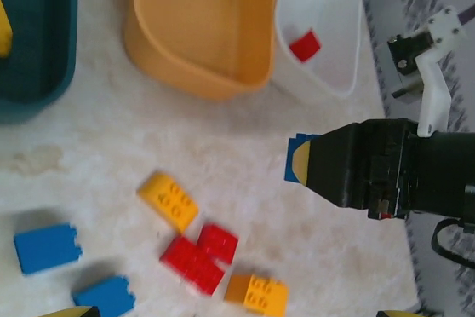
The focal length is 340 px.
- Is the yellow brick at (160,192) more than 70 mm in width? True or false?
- false
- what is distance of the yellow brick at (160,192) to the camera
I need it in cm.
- Close to 33.1 cm.
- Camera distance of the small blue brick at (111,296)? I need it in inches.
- Close to 10.9 in.
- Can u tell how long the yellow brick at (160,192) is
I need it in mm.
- Around 60 mm long.
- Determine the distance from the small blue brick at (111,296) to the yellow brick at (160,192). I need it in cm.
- Approximately 10.7 cm.
